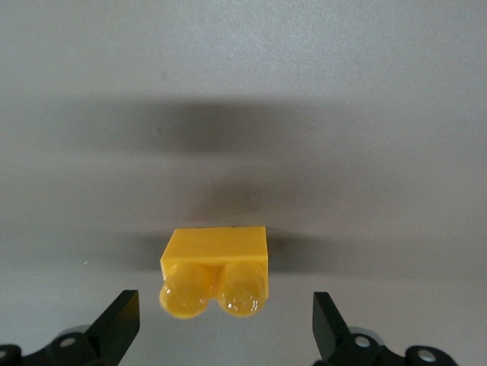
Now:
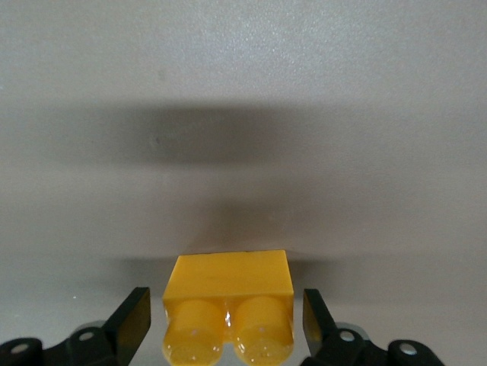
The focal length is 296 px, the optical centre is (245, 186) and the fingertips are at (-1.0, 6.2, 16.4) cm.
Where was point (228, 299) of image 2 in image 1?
[214, 263]
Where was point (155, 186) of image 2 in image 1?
[156, 169]
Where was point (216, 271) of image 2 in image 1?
[206, 241]
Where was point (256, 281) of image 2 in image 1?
[238, 250]
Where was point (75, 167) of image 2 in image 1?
[88, 151]
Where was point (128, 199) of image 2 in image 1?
[133, 180]
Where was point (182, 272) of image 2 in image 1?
[177, 241]
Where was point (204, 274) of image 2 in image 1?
[195, 244]
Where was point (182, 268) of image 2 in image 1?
[177, 238]
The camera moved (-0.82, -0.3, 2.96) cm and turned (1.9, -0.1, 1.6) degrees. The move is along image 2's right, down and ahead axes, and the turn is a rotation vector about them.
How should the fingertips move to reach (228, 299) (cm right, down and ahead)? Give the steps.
Same point in image 1: (214, 263)
Lens distortion: small
With the camera's turn undone = (214, 263) rotated by (-1.9, 0.1, -1.6) degrees = (217, 274)
Shift in y = 274 - 299 = -25 px
Pixels from centre = 274 - 186 = 88 px
Depth = (focal length · move down - pixels from centre · move ahead) / shift = (296 · (-0.3) - 88 · 2.96) / (-25) = (-88.8 - 260.48) / (-25) = -349.28 / (-25) = 14.0 cm
Right of the camera = (x - centre x) · depth / focal length = (228 - 245) · 14.0 / 296 = -0.8 cm
Down from the camera = (y - centre y) · depth / focal length = (299 - 186) · 14.0 / 296 = 5.3 cm
Offset = (right, down, depth) - fingertips = (-0.8, 5.3, 14.0) - (-1.0, 6.2, 16.4) = (0.2, -0.9, -2.4) cm
Between the fingers? maybe
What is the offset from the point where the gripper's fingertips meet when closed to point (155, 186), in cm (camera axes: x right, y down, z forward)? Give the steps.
Same point in image 1: (156, 169)
Lens distortion: small
With the camera's turn undone = (156, 169) rotated by (-1.9, 0.1, -1.6) degrees = (156, 181)
Shift in y = 181 - 186 = -5 px, too small to triangulate
Depth by eye ≈ 15.8 cm
Right of the camera = (x - centre x) · depth / focal length = (155 - 245) · 15.8 / 296 = -4.8 cm
Down from the camera = (y - centre y) · depth / focal length = (186 - 186) · 15.8 / 296 = 0.0 cm
Offset = (right, down, depth) - fingertips = (-4.8, 0.0, 15.8) - (-1.0, 6.2, 16.4) = (-3.8, -6.2, -0.6) cm
Between the fingers? no
